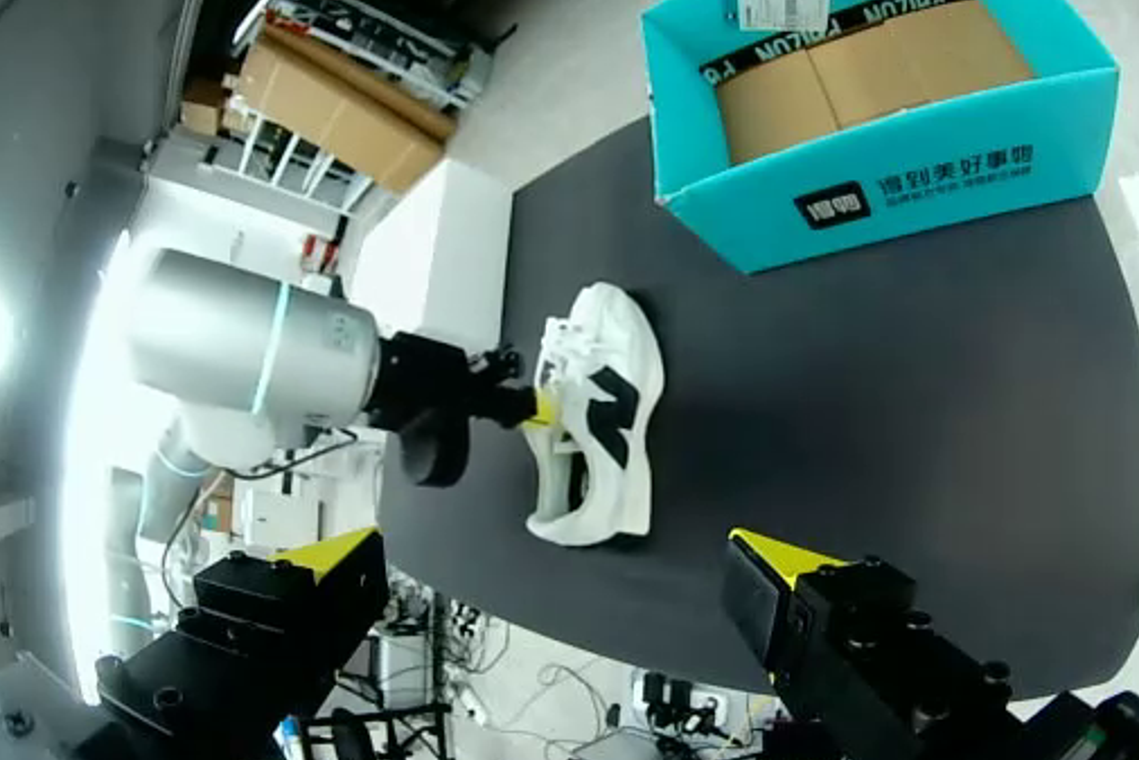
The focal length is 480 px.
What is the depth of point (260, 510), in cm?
319.2
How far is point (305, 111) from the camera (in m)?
2.898
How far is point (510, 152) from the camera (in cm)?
250.9
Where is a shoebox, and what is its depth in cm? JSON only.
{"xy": [923, 91], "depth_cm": 31.3}
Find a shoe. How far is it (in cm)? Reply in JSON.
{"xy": [603, 368], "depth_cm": 48.8}
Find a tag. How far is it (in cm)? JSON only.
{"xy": [772, 5], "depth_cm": 37.1}
